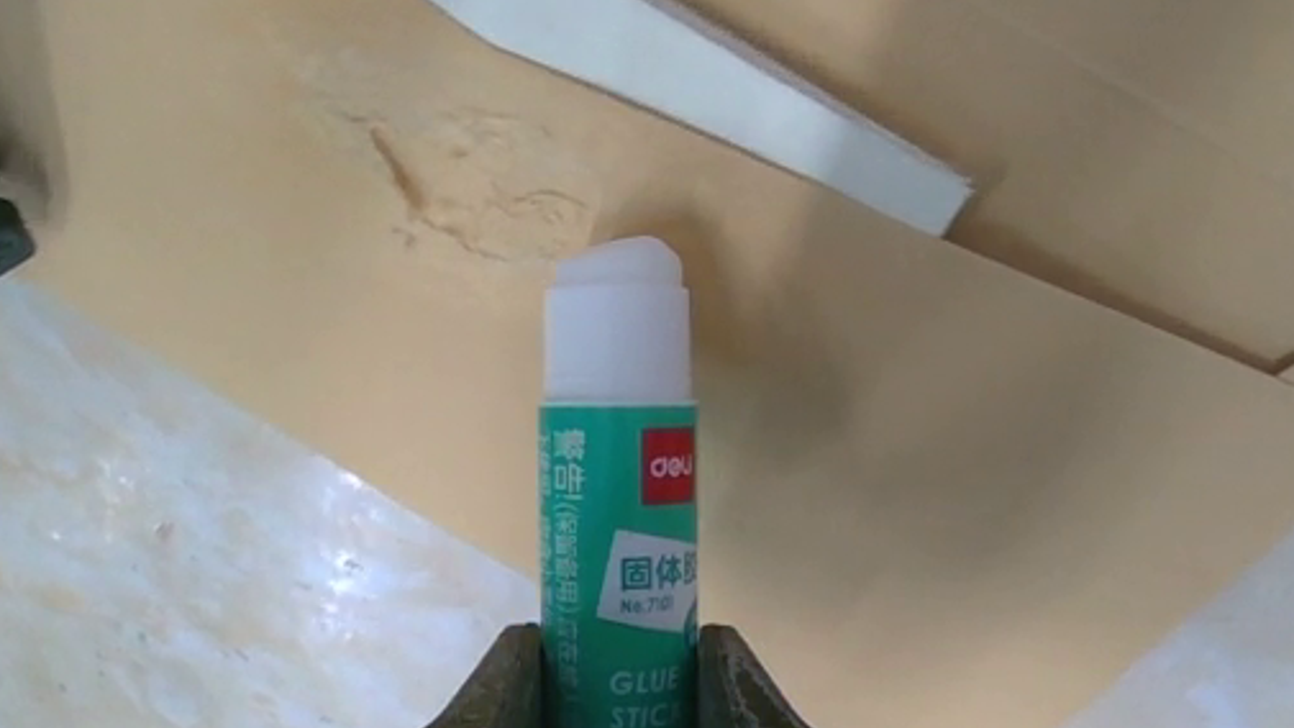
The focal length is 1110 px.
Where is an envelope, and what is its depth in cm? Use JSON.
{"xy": [1000, 470], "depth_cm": 14.2}
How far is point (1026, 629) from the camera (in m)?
0.155
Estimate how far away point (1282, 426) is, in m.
0.126
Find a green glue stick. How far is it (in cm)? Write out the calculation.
Position in the image: (616, 419)
Endpoints: (541, 571), (695, 571)
Apparent size = 695 - 541 = 154 px
Actual size ~ 1.8 cm
Distance from the camera = focal length * actual size / apparent size = 1110 * 1.8 / 154 = 13.0 cm
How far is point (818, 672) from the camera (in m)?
0.175
